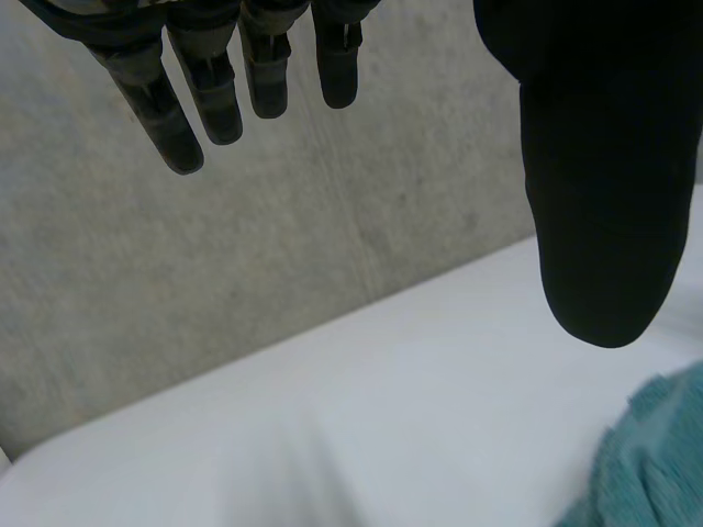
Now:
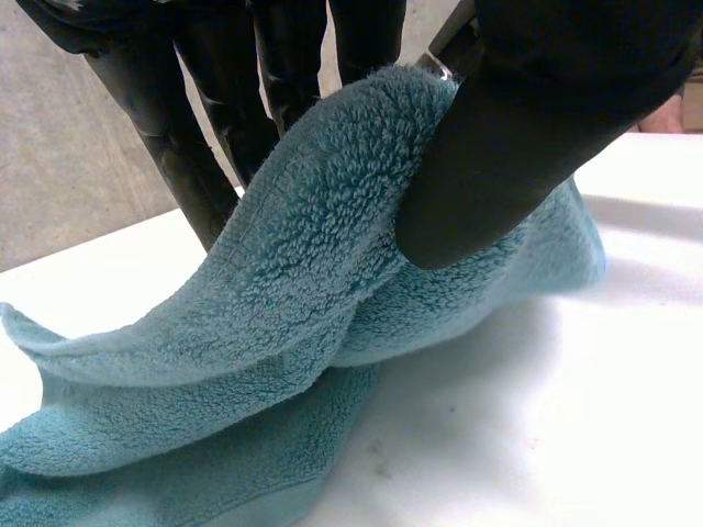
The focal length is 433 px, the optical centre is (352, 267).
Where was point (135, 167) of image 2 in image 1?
[370, 249]
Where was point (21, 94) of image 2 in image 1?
[282, 187]
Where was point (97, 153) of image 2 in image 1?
[338, 236]
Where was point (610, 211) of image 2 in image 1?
out of view
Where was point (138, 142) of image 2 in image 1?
[375, 223]
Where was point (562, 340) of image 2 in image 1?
out of view
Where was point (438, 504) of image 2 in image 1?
out of view
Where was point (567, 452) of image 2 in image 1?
out of view
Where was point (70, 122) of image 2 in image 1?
[318, 208]
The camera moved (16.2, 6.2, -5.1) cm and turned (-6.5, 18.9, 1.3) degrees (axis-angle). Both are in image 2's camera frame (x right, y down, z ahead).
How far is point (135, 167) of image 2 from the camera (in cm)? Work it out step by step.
Same point in image 1: (370, 249)
Lens distortion: small
Without the rotation = (370, 249) rotated by (6.5, -18.9, -1.3) degrees = (222, 198)
Parallax in x = 222 − 135 = 87 px
Pixels from centre = 222 − 352 = -130 px
Depth = (focal length × move right − pixels from centre × move ahead) / parallax = (433 × 16.2 − (-130) × (-5.1)) / 87 = (7014.6 − 663) / 87 = 6351.6 / 87 = 73.0 cm
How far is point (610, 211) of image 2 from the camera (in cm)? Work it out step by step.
Same point in image 1: out of view, so can't triangulate
Depth ≈ 44.6 cm
